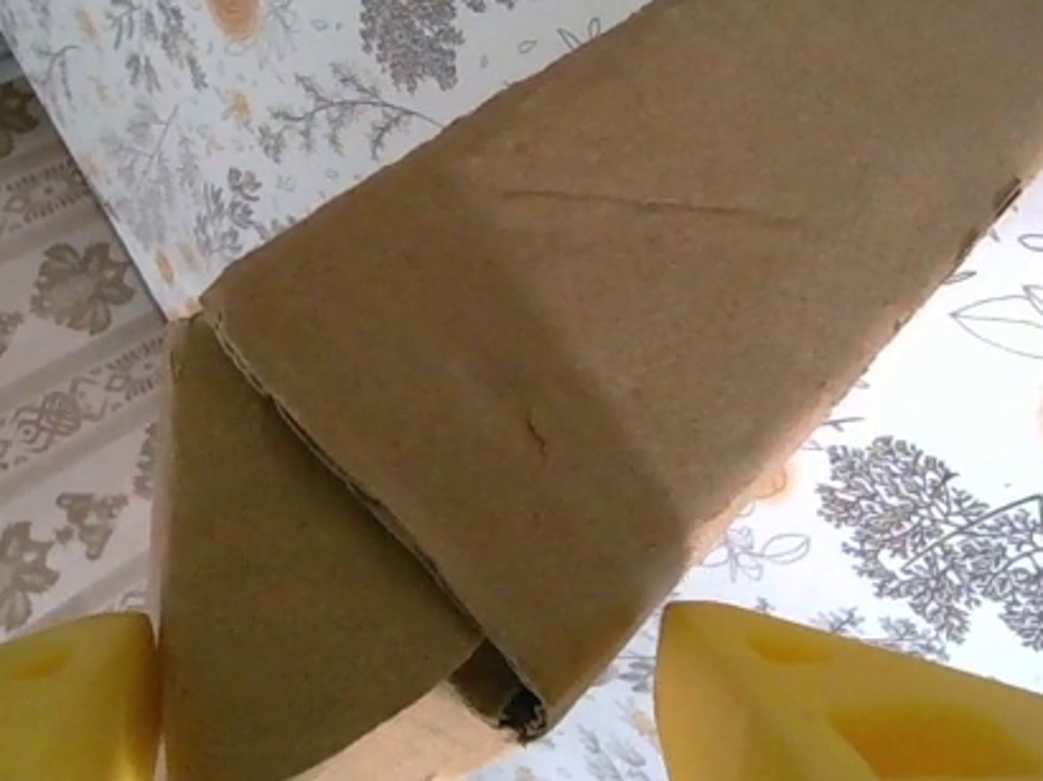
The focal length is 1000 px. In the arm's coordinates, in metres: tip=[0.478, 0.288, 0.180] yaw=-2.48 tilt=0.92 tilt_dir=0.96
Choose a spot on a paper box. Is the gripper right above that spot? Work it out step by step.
Paper box: pixel (469, 405)
Spot straight below the gripper: (411, 654)
Error right in the image ≈ -0.010 m, after correcting for the viewing angle (in raw pixels, the point is right of the landing spot)
Error up in the image ≈ 0.017 m
Image right, in the arm's axes = (cos(yaw), sin(yaw)) = (cos(-2.48), sin(-2.48)) = (-0.789, -0.614)
Image up, in the arm's axes = (-sin(yaw), cos(yaw)) = (0.614, -0.789)
Move = error right × image right + error up × image up = -0.010 × (-0.789, -0.614) + 0.017 × (0.614, -0.789) = (0.018, -0.007) m
Goal = tip + move = (0.478, 0.288) + (0.018, -0.007) = (0.496, 0.281) m
Distance to move = √(0.018² + (-0.007)²) = 0.019 m
Lined up (within 0.02 m)? 0.019 < 0.02, so yes
